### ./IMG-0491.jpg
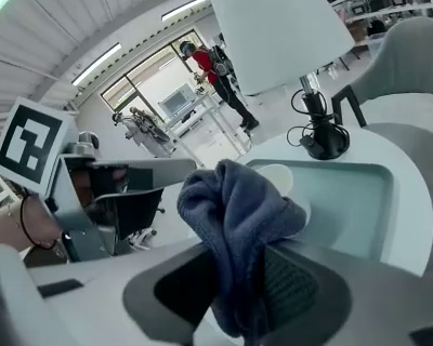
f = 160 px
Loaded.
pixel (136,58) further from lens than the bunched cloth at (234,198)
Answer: Yes.
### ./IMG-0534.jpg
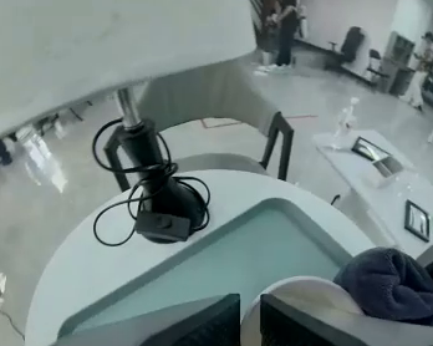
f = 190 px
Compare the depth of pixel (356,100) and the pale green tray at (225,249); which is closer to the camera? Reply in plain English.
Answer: The pale green tray at (225,249) is closer to the camera.
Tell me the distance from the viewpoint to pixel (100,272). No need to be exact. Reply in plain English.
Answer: Depth: 0.2 m.
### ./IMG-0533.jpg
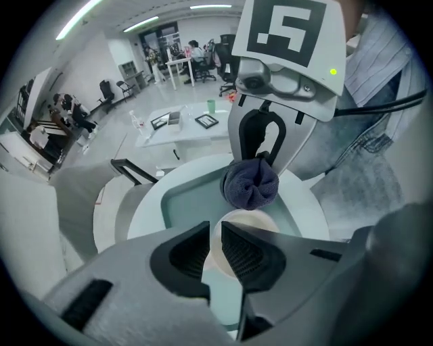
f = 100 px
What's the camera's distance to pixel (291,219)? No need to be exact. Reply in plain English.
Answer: Its depth is about 0.2 m.
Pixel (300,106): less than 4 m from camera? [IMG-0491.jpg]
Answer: Yes.
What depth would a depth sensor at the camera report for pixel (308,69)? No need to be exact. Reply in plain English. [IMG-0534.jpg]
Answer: 3.4 m.
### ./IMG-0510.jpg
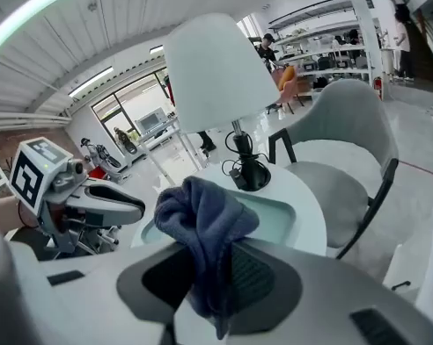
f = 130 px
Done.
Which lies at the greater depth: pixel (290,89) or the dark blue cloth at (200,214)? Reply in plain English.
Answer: That would be pixel (290,89).
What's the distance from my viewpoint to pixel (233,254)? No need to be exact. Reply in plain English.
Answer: Roughly 0.1 m from the viewpoint.
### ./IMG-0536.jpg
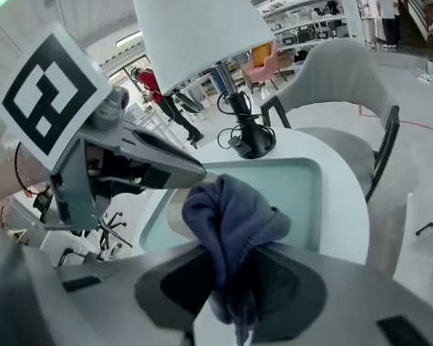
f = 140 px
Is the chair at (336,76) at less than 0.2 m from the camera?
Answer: No.
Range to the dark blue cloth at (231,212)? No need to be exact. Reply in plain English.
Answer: Close to 0.1 m.
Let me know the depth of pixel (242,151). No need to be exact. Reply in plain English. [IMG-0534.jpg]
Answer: Roughly 1.4 m from the viewpoint.
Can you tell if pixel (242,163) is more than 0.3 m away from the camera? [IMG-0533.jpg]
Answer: No.
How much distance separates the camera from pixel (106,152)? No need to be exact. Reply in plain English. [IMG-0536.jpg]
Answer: Somewhere near 0.1 m.
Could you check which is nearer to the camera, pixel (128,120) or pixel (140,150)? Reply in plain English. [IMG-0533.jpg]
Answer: Pixel (140,150) is closest.
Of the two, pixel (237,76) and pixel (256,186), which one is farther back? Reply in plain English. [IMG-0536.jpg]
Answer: Probably pixel (237,76).
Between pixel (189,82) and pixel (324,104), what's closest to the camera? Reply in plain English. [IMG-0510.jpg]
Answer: Pixel (189,82) is the nearer one.
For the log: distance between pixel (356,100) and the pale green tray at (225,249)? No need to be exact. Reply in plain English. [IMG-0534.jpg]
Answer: I'd say 0.7 m.
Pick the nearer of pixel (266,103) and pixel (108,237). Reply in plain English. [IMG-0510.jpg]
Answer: That's pixel (266,103).
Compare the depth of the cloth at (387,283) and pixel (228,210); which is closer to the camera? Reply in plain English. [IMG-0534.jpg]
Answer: The cloth at (387,283) is closer.
